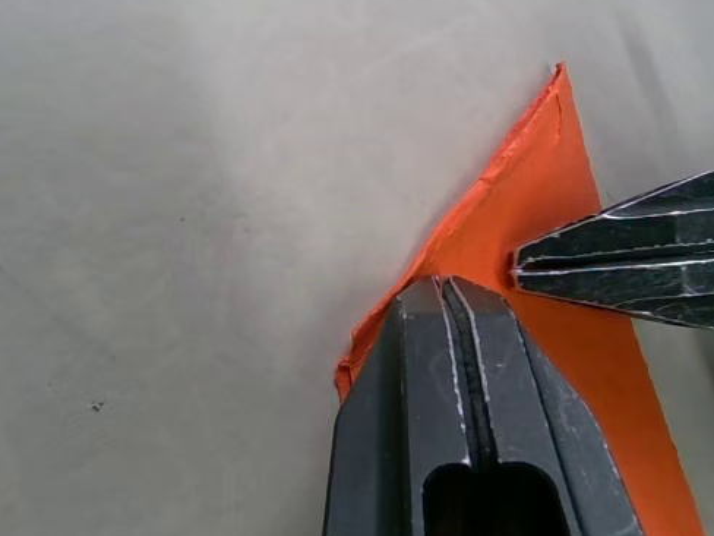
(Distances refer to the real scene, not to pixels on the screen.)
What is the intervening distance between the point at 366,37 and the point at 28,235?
76 mm

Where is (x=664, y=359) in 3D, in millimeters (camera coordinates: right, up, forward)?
(79, -24, 142)

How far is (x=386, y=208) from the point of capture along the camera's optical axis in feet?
0.36

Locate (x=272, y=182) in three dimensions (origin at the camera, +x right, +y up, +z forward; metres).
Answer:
(-0.014, 0.015, 0.100)

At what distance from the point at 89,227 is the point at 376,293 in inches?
1.83

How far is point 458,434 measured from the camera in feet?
0.20

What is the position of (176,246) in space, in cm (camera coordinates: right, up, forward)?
(-2.7, 0.3, 9.0)

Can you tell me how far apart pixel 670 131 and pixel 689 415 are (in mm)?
87

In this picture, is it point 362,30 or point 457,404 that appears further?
point 362,30

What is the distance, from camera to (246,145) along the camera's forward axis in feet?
0.33

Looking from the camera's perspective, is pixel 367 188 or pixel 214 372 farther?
pixel 367 188

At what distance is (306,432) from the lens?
8.9 cm

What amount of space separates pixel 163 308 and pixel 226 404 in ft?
0.06

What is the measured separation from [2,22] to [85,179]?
1.04 inches

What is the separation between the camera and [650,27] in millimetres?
185

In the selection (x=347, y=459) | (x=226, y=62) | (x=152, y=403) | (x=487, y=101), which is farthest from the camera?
(x=487, y=101)

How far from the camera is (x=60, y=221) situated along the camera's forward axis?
0.08 metres

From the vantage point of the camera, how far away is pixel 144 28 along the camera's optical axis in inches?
3.87

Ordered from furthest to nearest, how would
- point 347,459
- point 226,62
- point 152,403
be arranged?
1. point 226,62
2. point 152,403
3. point 347,459

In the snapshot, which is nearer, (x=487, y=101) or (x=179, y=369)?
(x=179, y=369)

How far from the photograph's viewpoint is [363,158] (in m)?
0.11

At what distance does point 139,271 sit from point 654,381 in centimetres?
12.1

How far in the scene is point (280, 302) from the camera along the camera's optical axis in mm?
94
